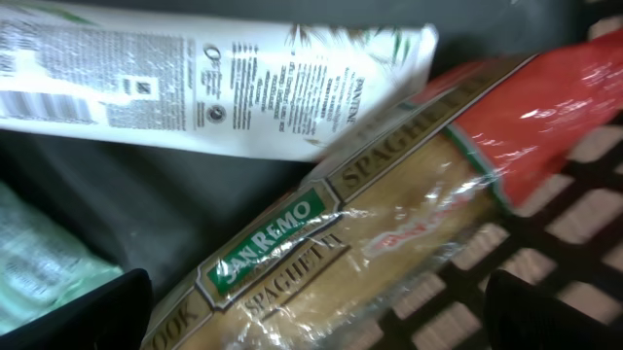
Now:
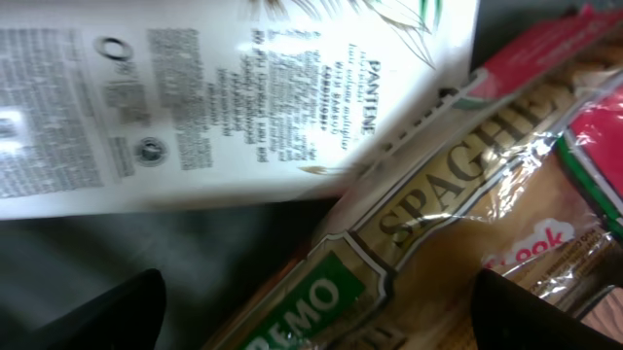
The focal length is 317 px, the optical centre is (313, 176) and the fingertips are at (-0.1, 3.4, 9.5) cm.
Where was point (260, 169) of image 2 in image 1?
[279, 136]
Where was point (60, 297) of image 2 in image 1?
[129, 206]
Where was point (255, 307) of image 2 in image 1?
[260, 218]
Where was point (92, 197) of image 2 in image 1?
[178, 136]
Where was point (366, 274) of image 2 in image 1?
[328, 201]
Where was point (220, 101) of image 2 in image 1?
[263, 90]
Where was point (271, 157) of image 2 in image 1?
[287, 129]
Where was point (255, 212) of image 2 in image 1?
[267, 165]
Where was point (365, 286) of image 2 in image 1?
[325, 207]
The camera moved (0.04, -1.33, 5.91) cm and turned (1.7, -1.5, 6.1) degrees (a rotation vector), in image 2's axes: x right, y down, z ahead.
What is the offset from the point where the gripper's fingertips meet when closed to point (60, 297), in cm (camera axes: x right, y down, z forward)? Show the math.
In image 1: (129, 206)
Lens distortion: small
Corrected for the turn = (129, 206) rotated by (-1.7, 1.5, -6.1) degrees = (144, 234)
Shift in x = 144 − 60 = 84 px
Pixels from centre = 144 − 313 = -169 px
Depth = (focal length × move right − pixels from centre × move ahead) / shift = (317 × 0.04 − (-169) × 5.91) / 84 = (12.68 − (-998.79)) / 84 = 1011.47 / 84 = 12.0 cm
Right of the camera = (x − centre x) × depth / focal length = (60 − 313) × 12.0 / 317 = -9.6 cm
Down from the camera = (y − centre y) × depth / focal length = (297 − 176) × 12.0 / 317 = 4.6 cm
Offset = (right, down, depth) − fingertips = (-9.6, 4.6, 12.0) − (-0.1, 3.4, 9.5) = (-9.5, 1.2, 2.5) cm
Between the fingers? no
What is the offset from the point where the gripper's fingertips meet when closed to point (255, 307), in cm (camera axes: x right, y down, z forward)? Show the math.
In image 1: (260, 218)
Lens distortion: small
Corrected for the turn = (260, 218) rotated by (-1.7, 1.5, -6.1) degrees = (274, 232)
Shift in y = 232 − 307 = -75 px
Pixels from centre = 232 − 176 = 56 px
Depth = (focal length × move down − pixels from centre × move ahead) / shift = (317 × (-1.33) − 56 × 5.91) / (-75) = (-421.61 − 330.96) / (-75) = -752.57 / (-75) = 10.0 cm
Right of the camera = (x − centre x) × depth / focal length = (255 − 313) × 10.0 / 317 = -1.8 cm
Down from the camera = (y − centre y) × depth / focal length = (307 − 176) × 10.0 / 317 = 4.1 cm
Offset = (right, down, depth) − fingertips = (-1.8, 4.1, 10.0) − (-0.1, 3.4, 9.5) = (-1.7, 0.7, 0.5) cm
Between the fingers? yes
